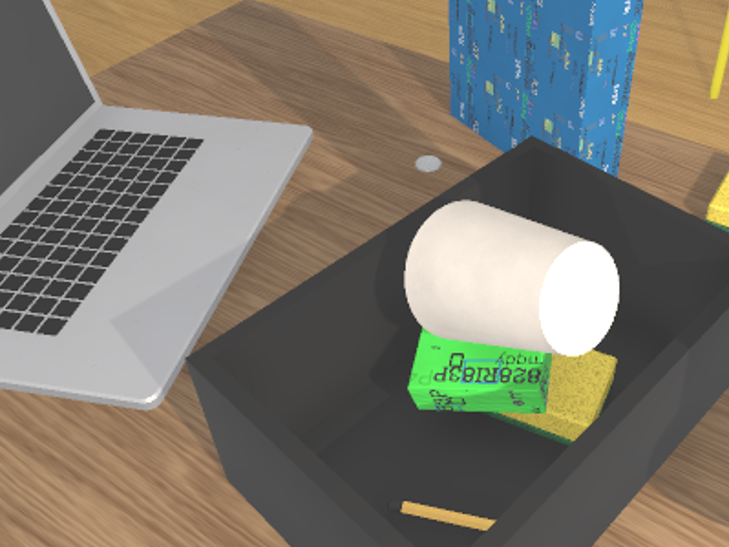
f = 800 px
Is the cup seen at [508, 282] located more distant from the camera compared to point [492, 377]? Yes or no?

no

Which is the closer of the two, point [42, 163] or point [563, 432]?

point [563, 432]

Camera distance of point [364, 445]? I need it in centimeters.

roughly 54.6 centimetres

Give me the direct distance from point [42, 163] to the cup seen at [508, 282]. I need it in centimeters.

roughly 55.0 centimetres

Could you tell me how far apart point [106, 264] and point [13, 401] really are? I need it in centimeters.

roughly 13.2 centimetres

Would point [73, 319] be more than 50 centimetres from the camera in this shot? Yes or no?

yes

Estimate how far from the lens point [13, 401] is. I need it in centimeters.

roughly 60.9 centimetres

